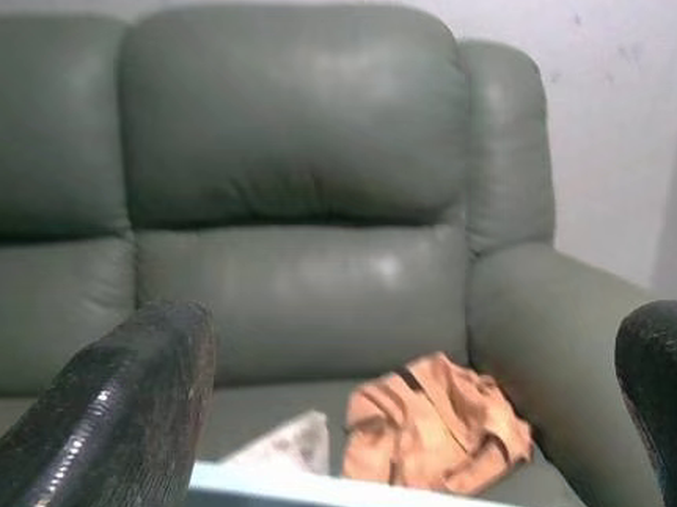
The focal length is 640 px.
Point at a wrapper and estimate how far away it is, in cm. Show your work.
Position in the image: (434, 426)
Endpoints: (348, 409), (533, 436)
Apparent span = √((533 − 348)² + (436 − 409)²) = 187 px
Actual span ≈ 24.1 cm
Distance = focal length × actual span ÷ apparent span = 640 × 24.1 ÷ 187 = 82.5 cm
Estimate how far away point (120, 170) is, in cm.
95.7
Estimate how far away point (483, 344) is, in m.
0.94
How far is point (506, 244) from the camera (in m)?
1.02
